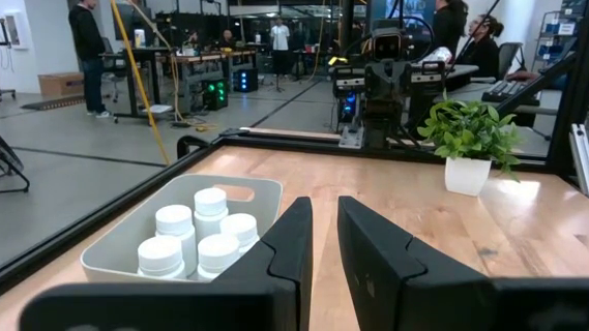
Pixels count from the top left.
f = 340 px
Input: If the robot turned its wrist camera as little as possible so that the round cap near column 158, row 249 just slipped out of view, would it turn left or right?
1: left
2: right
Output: 2
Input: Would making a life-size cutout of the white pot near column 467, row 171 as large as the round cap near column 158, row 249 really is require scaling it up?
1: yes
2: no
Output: 2
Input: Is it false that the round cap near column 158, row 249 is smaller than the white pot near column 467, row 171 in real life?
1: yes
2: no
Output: 2
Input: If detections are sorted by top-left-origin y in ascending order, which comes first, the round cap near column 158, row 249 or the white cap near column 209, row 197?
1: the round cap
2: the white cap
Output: 2
